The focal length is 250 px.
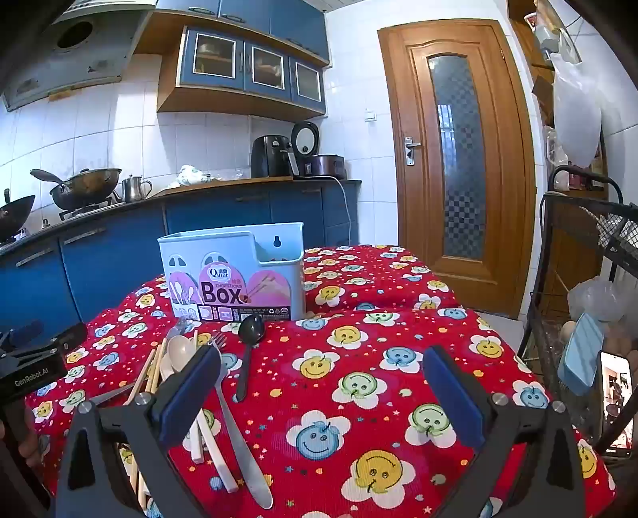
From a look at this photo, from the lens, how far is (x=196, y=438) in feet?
0.374

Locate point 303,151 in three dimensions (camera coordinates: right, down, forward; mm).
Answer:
(-107, -746, 1579)

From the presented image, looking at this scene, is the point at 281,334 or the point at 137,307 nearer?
the point at 281,334

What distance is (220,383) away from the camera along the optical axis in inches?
6.66

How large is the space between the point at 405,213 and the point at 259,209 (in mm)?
888

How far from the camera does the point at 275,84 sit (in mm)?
1168

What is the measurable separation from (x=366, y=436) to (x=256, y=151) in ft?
4.688

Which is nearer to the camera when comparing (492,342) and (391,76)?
(492,342)

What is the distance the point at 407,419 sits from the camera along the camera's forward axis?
4.94 inches

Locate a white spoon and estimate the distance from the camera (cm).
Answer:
(180, 351), 19.8 cm

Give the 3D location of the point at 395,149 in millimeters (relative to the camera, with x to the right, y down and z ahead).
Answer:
(468, -678, 1356)

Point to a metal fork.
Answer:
(218, 343)

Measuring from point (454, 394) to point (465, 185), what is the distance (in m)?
1.433

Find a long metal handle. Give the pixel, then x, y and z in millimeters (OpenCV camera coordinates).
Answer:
(244,447), at (-47, 114, 112)

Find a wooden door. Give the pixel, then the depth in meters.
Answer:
(460, 159), 1.144 meters

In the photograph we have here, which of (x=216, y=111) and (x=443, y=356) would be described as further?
(x=216, y=111)

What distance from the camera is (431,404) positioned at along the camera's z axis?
0.439 feet

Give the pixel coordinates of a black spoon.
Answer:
(250, 331)

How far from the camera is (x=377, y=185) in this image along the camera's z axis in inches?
60.17

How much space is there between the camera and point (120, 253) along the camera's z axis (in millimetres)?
567

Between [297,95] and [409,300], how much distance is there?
1519 millimetres

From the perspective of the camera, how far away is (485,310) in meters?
1.243
